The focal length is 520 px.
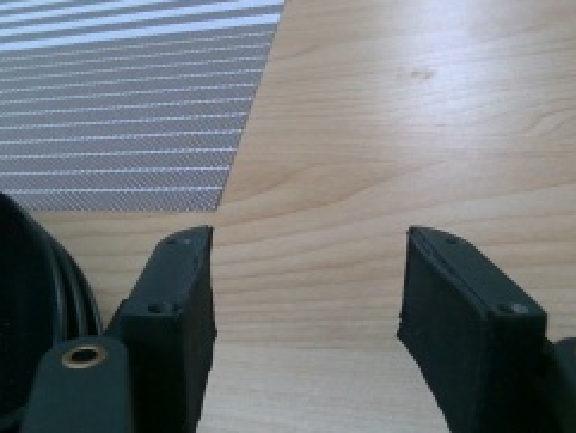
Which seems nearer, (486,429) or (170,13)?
(486,429)

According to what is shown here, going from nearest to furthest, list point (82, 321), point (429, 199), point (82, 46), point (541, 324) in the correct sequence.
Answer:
point (541, 324)
point (82, 321)
point (429, 199)
point (82, 46)

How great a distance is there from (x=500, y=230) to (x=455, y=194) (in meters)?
0.02

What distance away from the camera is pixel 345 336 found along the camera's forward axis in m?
0.17

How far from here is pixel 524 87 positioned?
0.23 m

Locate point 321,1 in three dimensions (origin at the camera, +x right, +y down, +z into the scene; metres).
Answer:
(0.020, -0.130, 0.320)

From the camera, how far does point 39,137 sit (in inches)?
10.92

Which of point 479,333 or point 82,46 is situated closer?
point 479,333

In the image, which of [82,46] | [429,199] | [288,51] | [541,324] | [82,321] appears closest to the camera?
[541,324]

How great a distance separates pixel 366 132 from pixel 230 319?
0.10 meters

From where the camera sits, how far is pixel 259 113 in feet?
0.84

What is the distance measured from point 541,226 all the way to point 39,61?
12.37 inches

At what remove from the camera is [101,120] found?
0.908ft

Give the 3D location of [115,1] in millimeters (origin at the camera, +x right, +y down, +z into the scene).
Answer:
(-126, -158, 381)

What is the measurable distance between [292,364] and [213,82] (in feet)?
0.57

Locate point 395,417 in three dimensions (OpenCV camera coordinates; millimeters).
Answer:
(31, 57, 147)

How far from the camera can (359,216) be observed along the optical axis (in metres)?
0.20

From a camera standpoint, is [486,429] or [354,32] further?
[354,32]

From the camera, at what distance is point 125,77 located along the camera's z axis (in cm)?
30.3

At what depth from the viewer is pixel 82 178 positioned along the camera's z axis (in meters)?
0.25

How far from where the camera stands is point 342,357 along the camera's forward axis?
16.2 cm

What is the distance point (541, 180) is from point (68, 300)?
0.17 meters
